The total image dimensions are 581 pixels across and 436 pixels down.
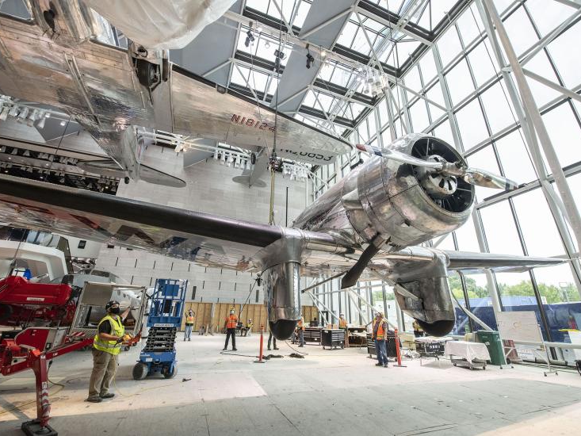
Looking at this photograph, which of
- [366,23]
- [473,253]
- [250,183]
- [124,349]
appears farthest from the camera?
[250,183]

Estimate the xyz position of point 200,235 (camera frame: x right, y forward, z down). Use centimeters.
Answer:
(-126, 365, 24)

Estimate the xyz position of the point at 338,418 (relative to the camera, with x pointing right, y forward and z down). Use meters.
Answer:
(0.68, 3.72, 2.87)

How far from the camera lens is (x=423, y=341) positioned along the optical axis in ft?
34.3

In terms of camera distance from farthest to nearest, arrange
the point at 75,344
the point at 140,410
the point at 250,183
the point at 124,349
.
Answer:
the point at 250,183, the point at 124,349, the point at 75,344, the point at 140,410

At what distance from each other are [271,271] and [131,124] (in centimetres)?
460

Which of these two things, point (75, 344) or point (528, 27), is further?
point (528, 27)

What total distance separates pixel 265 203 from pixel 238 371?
18.3 m

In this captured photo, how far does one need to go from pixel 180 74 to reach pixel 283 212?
2026 centimetres

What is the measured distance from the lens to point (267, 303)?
3.84m

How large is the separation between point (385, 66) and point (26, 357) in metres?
19.7

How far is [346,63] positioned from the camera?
13224 millimetres

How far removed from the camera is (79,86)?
4.70m

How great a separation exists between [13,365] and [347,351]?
11641 mm

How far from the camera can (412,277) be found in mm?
5176

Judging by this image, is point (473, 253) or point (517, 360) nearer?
point (473, 253)

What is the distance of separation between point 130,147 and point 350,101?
14.7 m

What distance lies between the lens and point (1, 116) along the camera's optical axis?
12.8 m

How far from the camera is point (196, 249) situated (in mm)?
4550

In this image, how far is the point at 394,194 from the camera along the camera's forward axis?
3.42m

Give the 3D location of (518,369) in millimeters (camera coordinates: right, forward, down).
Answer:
(7294, 8296, 4857)

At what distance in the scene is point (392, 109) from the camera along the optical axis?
55.4 ft

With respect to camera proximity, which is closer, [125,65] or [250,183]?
[125,65]
